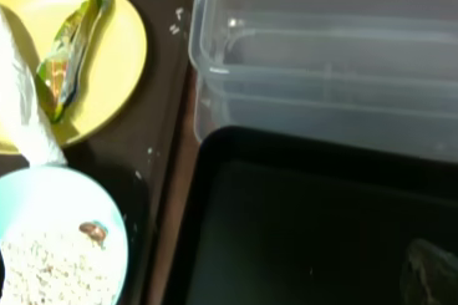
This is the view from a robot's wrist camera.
**Question:** The gripper should line up with the yellow plate at (x=41, y=1); which way should it move sideways?
**Answer:** Left

**Question:** Across the image, toward the yellow plate at (x=41, y=1), which way does the black tray at (x=309, y=212) need to go? Left or right?
**Answer:** Left

**Question:** On the screen, which way vertically is the yellow plate at (x=41, y=1) from the black tray at (x=309, y=212)? Up or down?
**Answer:** Up

